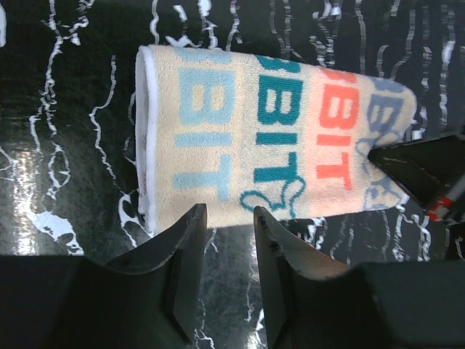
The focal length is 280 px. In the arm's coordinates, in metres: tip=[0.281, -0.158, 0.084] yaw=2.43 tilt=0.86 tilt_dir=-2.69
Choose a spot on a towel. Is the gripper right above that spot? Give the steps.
Towel: at (240, 132)
Spot straight below the gripper: (204, 200)
Offset right in the picture ≈ 0.025 m
Offset up in the picture ≈ 0.046 m
Picture right, in the arm's axes = (cos(yaw), sin(yaw)) = (cos(2.43), sin(2.43)) = (-0.757, 0.653)
Picture up, in the arm's axes = (-sin(yaw), cos(yaw)) = (-0.653, -0.757)
Move = offset right × picture right + offset up × picture up = 0.025 × (-0.757, 0.653) + 0.046 × (-0.653, -0.757) = (-0.049, -0.018) m
New position = tip + move = (0.281, -0.158) + (-0.049, -0.018) = (0.232, -0.176) m
Distance to move = √((-0.049)² + (-0.018)²) = 0.052 m
Lined up (within 0.02 m)? 0.052 ≥ 0.02, so no
